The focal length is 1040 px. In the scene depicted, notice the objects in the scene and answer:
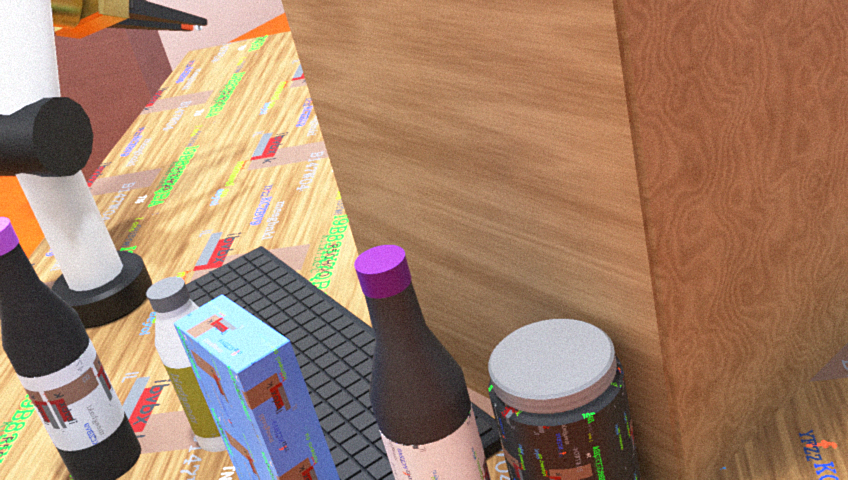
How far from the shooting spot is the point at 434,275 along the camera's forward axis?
0.80 metres

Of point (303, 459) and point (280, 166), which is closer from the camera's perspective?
point (303, 459)

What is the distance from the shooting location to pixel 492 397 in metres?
0.66

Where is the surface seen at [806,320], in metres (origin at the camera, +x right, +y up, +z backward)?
(0.272, -0.057, -0.743)

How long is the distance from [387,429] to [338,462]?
0.16 meters

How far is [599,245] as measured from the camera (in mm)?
632

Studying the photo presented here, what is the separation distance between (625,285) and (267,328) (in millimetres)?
223

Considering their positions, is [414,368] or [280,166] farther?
[280,166]

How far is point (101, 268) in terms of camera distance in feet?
3.50

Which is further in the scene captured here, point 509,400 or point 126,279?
point 126,279

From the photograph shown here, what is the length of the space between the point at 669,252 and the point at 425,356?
155 mm

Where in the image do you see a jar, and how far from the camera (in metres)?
(562,404), 0.619 metres

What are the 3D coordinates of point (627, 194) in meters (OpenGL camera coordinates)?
(0.115, 0.026, -0.590)

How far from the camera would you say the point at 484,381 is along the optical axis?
0.83m

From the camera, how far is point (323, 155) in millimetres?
1310

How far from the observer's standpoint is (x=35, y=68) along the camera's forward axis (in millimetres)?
981

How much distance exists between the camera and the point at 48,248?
4.129ft

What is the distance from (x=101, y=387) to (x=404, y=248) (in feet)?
0.87
